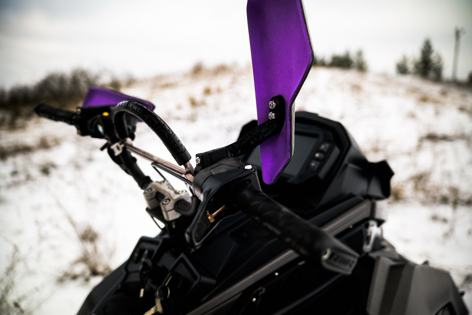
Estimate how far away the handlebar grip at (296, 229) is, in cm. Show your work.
Edge pixels: (235, 194), (353, 269)
True size ≈ 15.2 cm
Size in pixels = √((353 − 235)² + (269 − 194)²) = 140 px
Focal length ≈ 380 px
Distance = focal length × true size / size in pixels = 380 × 15.2 / 140 = 41.3 cm
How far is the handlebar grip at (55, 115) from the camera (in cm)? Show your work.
Edge pixels: (34, 108), (75, 119)
True size ≈ 9.6 cm
Size in pixels = √((75 − 34)² + (119 − 108)²) = 42 px
Distance = focal length × true size / size in pixels = 380 × 9.6 / 42 = 86.9 cm
